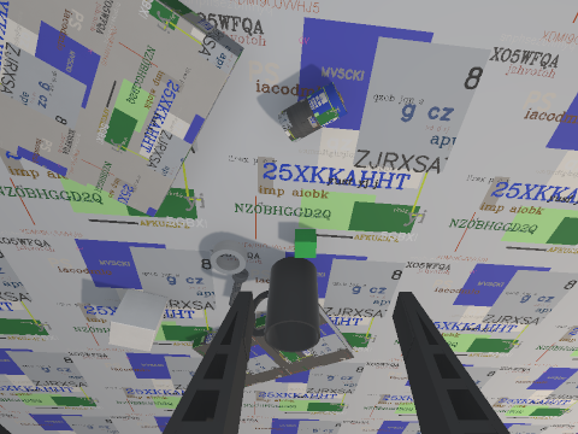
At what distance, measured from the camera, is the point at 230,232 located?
0.437 m

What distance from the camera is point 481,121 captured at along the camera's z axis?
332 mm

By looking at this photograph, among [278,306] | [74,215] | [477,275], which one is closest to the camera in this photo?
[278,306]

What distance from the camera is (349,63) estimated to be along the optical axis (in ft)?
0.998

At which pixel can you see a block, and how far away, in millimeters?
(305, 242), 410 millimeters

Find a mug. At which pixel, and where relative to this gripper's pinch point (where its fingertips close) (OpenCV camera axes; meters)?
(290, 305), offset (-0.012, 0.073, 0.263)

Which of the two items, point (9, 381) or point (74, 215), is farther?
point (9, 381)

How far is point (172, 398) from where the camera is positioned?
739 millimetres

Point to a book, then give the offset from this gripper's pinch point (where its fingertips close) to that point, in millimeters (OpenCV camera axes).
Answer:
(288, 363), offset (-15, 240, 476)

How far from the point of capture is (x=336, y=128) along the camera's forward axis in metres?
0.344

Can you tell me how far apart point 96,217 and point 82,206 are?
0.067 feet

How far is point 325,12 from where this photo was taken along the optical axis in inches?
11.04

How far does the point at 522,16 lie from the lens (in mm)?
274

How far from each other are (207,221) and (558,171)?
1.432 ft

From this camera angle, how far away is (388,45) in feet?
0.962

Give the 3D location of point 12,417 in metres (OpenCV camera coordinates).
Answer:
(-0.654, 0.477, 0.808)

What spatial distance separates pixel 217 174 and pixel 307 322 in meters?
0.205

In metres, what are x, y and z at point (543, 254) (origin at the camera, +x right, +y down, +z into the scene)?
(0.373, 0.056, 0.446)

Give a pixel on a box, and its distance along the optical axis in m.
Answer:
[102,89], 0.290 m

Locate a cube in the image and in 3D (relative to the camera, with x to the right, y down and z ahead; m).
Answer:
(137,320), at (-0.217, 0.149, 0.479)

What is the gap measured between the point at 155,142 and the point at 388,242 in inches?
12.31

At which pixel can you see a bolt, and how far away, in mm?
(239, 280), 461 mm
